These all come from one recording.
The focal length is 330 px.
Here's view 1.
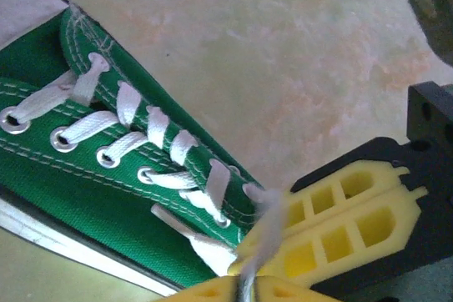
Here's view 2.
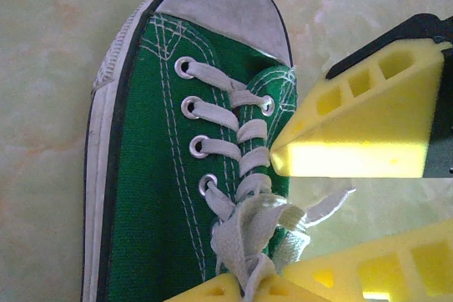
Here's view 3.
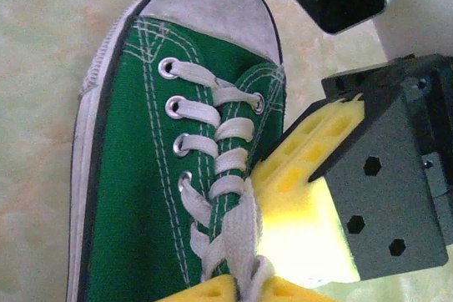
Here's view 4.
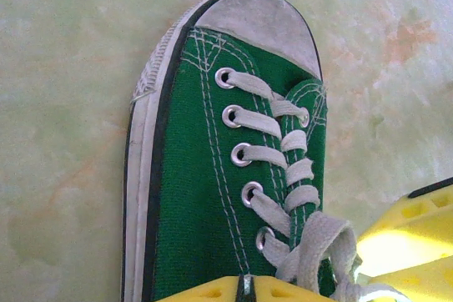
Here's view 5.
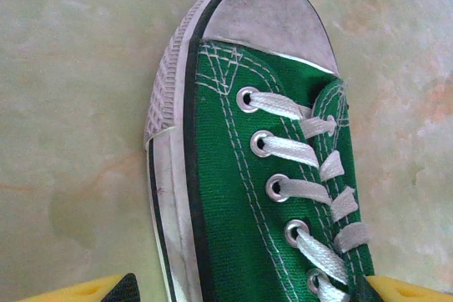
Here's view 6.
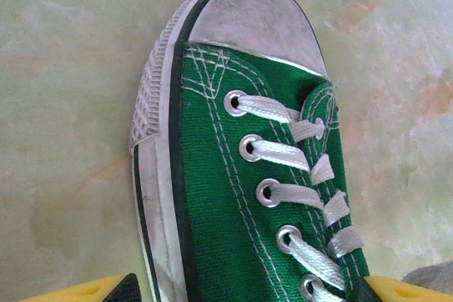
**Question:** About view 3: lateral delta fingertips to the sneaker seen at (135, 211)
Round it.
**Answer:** left: 4 cm

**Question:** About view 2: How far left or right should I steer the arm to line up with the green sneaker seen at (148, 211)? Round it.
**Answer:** left: 3 cm

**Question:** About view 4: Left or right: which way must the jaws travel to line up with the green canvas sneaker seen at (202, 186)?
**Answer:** left

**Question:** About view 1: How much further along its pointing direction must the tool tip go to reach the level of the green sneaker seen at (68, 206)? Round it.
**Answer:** roughly 3 cm

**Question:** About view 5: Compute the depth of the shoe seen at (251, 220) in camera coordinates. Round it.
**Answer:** roughly 11 cm

